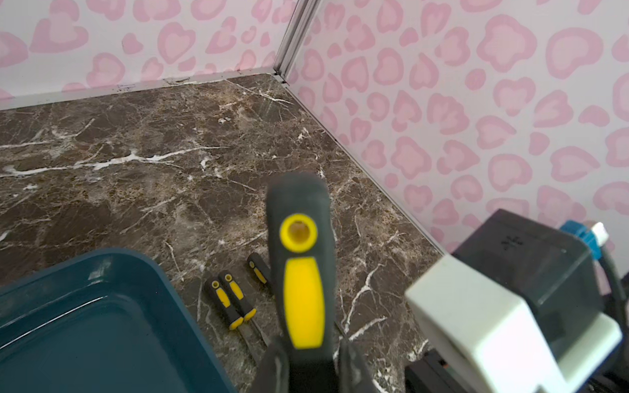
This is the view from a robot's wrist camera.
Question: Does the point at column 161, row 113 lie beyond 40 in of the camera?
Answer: No.

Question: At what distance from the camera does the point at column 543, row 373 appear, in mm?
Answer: 98 mm.

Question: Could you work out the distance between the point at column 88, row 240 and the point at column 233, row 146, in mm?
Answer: 255 mm.

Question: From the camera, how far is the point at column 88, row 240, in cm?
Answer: 37.9 cm.

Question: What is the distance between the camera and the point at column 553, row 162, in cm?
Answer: 57.7 cm.

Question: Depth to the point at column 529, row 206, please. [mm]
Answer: 624 mm.

